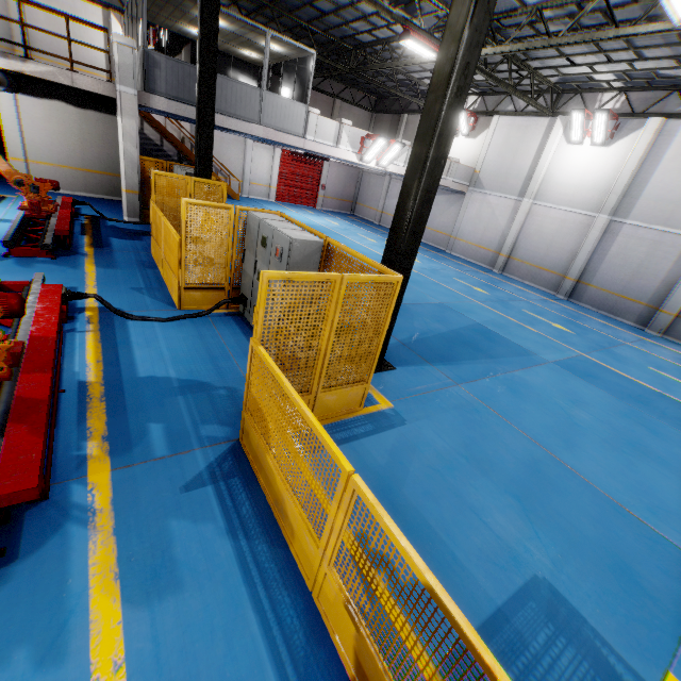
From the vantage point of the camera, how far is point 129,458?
3803 mm

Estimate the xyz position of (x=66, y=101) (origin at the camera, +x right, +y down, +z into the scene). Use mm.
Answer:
(-10455, -9115, 12992)

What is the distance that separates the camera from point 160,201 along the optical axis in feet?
31.2

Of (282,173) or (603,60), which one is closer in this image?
(603,60)

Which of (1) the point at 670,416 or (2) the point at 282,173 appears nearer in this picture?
(1) the point at 670,416

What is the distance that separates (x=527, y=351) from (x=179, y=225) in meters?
10.8

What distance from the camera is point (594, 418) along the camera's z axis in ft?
22.8

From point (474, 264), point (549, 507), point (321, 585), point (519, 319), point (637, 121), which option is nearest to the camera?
point (321, 585)

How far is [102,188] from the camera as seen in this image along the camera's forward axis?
48.6 feet

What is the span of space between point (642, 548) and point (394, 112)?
29.7 m

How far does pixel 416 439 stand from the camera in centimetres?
514

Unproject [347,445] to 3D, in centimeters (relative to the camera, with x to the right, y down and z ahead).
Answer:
(10, 145, 472)

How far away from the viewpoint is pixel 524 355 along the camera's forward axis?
9.19 metres

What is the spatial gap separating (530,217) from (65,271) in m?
20.5

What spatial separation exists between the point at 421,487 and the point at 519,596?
54.4 inches

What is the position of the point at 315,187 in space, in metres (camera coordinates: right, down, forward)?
(-2.10, -12.82, 28.59)

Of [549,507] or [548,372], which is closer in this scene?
[549,507]

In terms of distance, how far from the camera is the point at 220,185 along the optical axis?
33.2 feet

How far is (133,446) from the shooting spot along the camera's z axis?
3.95 metres

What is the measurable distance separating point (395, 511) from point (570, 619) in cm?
186

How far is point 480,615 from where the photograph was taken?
3.14 meters

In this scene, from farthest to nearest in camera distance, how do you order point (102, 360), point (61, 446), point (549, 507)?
point (102, 360) > point (549, 507) > point (61, 446)

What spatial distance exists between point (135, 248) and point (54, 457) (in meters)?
8.12
